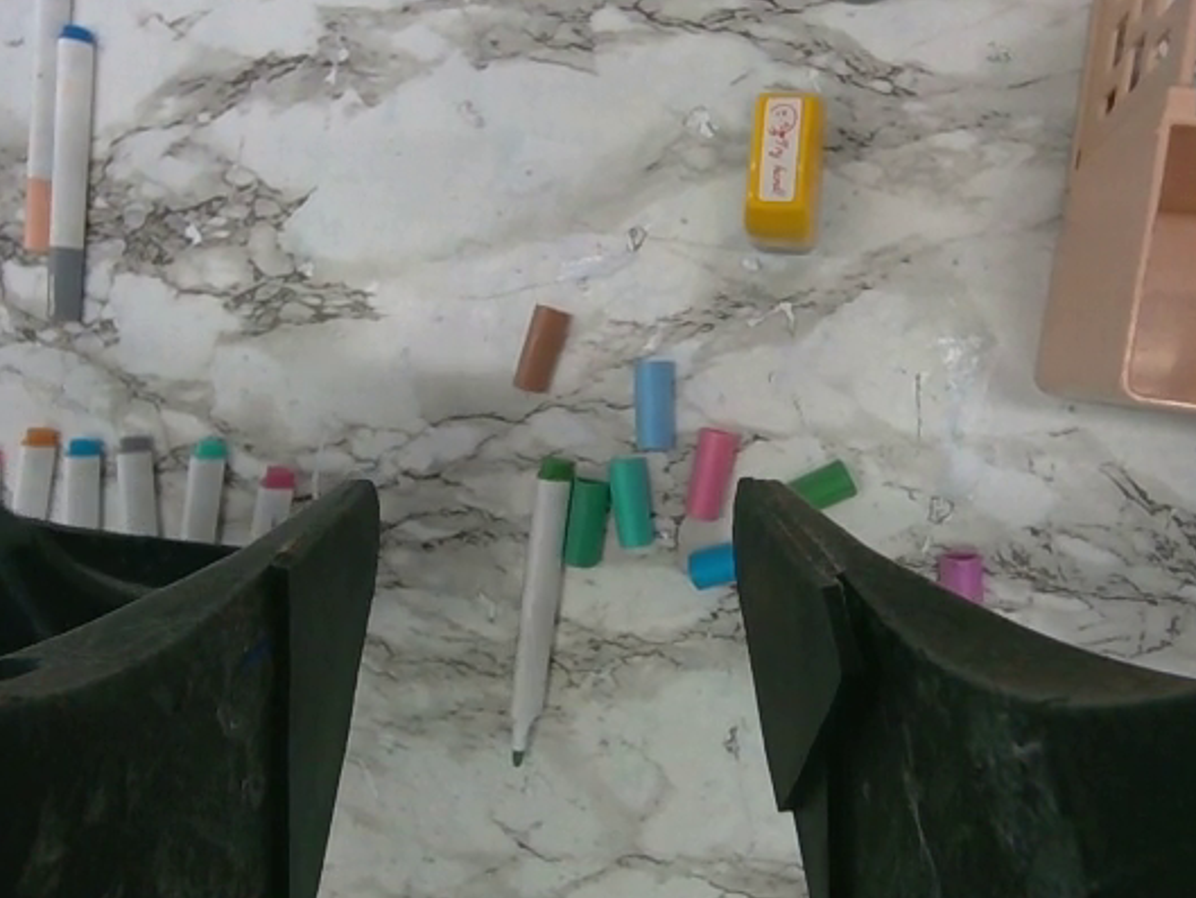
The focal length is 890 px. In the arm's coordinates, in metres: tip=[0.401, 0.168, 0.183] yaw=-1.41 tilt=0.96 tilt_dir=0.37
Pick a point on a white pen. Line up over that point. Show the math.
White pen: pixel (555, 478)
Going straight down, the gripper lands at: (697, 462)
Offset right in the picture ≈ -0.052 m
Offset up in the picture ≈ -0.006 m
Picture right, in the arm's axes = (cos(yaw), sin(yaw)) = (cos(-1.41), sin(-1.41)) = (0.160, -0.987)
Picture up, in the arm's axes = (-sin(yaw), cos(yaw)) = (0.987, 0.160)
Move = offset right * picture right + offset up * picture up = -0.052 * (0.160, -0.987) + (-0.006) * (0.987, 0.160) = (-0.014, 0.050) m
Goal = tip + move = (0.401, 0.168) + (-0.014, 0.050) = (0.387, 0.218) m
Distance to move = sqrt((-0.014)^2 + 0.050^2) = 0.052 m
Lined up before moving (within 0.02 m)? 0.052 >= 0.02, so no
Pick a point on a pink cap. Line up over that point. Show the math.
Pink cap: pixel (715, 455)
Going straight down, the gripper lands at: (697, 462)
Offset right in the picture ≈ 0.005 m
Offset up in the picture ≈ 0.002 m
Picture right, in the arm's axes = (cos(yaw), sin(yaw)) = (cos(-1.41), sin(-1.41)) = (0.160, -0.987)
Picture up, in the arm's axes = (-sin(yaw), cos(yaw)) = (0.987, 0.160)
Move = offset right * picture right + offset up * picture up = 0.005 * (0.160, -0.987) + 0.002 * (0.987, 0.160) = (0.003, -0.005) m
Goal = tip + move = (0.401, 0.168) + (0.003, -0.005) = (0.404, 0.163) m
Distance to move = sqrt(0.003^2 + (-0.005)^2) = 0.006 m
Lined up before moving (within 0.02 m)? 0.006 < 0.02, so yes
